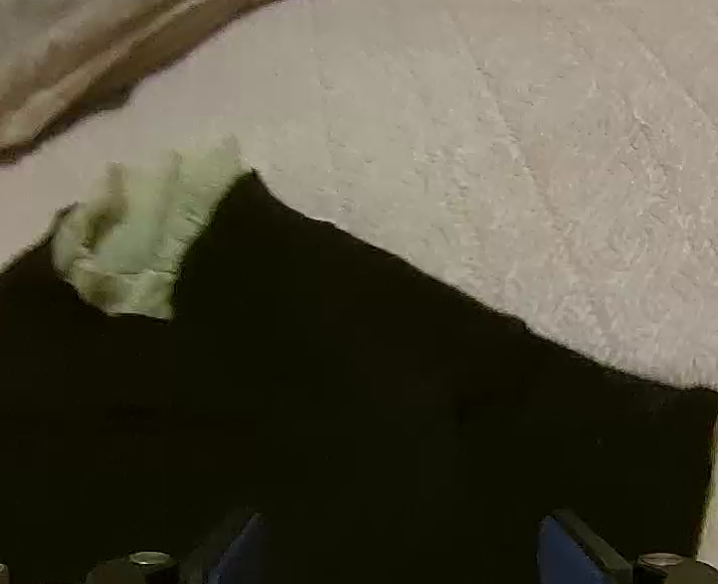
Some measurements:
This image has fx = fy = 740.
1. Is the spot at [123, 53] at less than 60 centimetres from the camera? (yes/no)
yes
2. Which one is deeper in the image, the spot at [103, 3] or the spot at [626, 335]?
spot at [103, 3]
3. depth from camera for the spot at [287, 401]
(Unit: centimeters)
21.7
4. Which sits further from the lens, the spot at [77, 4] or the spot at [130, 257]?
spot at [77, 4]
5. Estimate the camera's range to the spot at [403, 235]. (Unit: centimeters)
26.9
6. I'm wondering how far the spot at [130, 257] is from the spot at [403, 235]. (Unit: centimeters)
11.5
